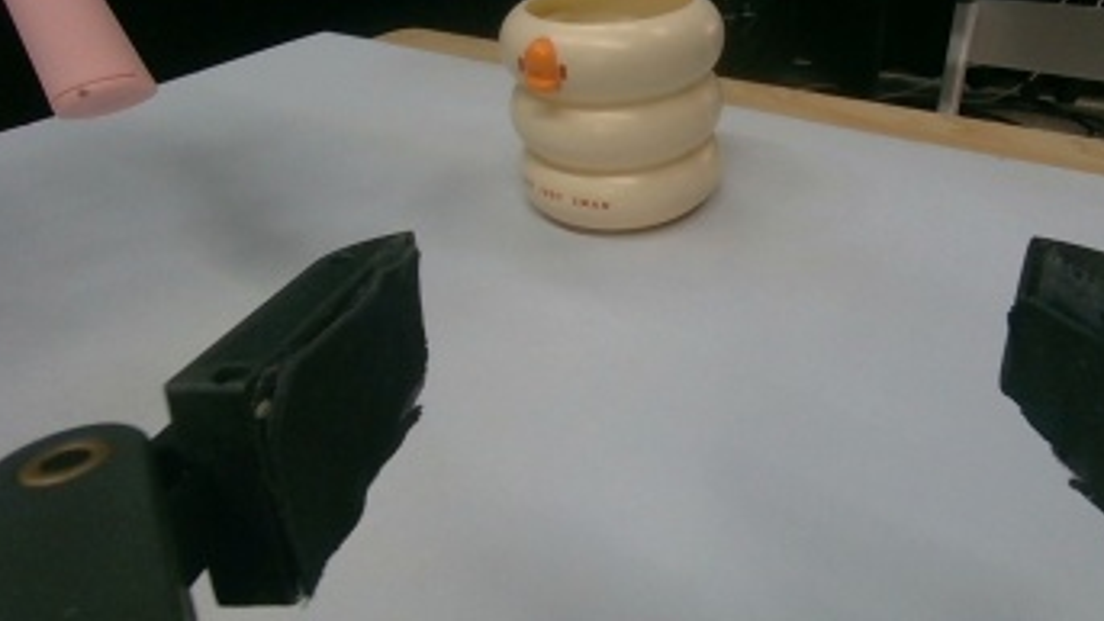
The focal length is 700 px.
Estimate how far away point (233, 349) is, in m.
0.066
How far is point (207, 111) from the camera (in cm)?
50.3
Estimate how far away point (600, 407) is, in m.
0.242
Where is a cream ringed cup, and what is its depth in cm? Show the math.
Pixel: (616, 111)
Endpoints: (513, 106), (719, 106)
Apparent size = 719 - 513 = 206 px
True size ≈ 9.3 cm
Distance from the camera = focal length * true size / apparent size = 700 * 9.3 / 206 = 31.6 cm
